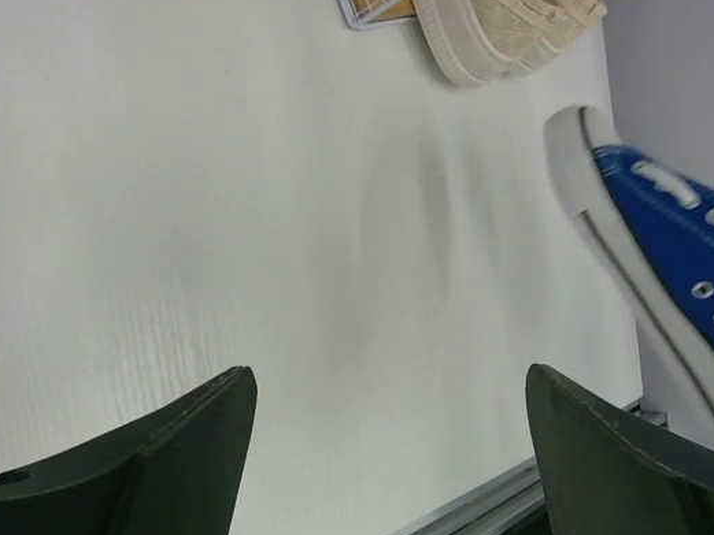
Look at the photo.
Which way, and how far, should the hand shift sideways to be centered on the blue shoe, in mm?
right: 167
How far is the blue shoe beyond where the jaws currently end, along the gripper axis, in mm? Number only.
113
